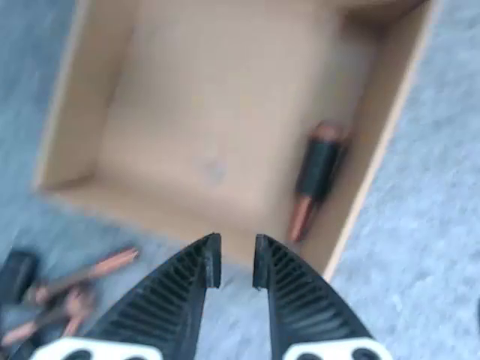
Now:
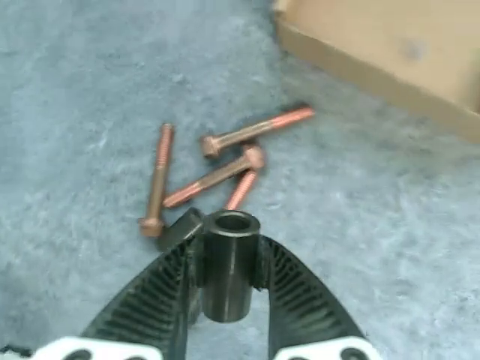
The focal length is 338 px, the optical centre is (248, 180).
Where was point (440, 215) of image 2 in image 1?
[267, 319]
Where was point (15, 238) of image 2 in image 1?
out of view
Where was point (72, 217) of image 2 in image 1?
out of view
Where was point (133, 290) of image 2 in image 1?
on the gripper
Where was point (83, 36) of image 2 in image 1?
out of view
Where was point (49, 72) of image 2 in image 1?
out of view
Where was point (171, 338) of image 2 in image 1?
on the gripper
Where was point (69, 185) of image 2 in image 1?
out of view
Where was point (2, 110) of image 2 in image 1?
out of view
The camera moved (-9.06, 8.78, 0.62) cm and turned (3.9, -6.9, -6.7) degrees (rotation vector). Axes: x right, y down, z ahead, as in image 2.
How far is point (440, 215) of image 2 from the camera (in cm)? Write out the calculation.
In image 1: (267, 319)
Lens distortion: small
Corrected for the turn = (267, 319) rotated by (-3.9, 6.9, 6.7) degrees = (291, 352)
Parallax in x = 291 - 440 = -149 px
Pixels from centre = 291 - 248 = 43 px
Depth = (focal length * move right - pixels from centre * move ahead) / parallax = (338 * (-9.06) - 43 * 0.62) / (-149) = (-3062.28 - 26.66) / (-149) = -3088.94 / (-149) = 20.7 cm
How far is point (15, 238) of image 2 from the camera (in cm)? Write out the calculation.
In image 1: out of view, so can't triangulate
Depth by eye ≈ 25.0 cm
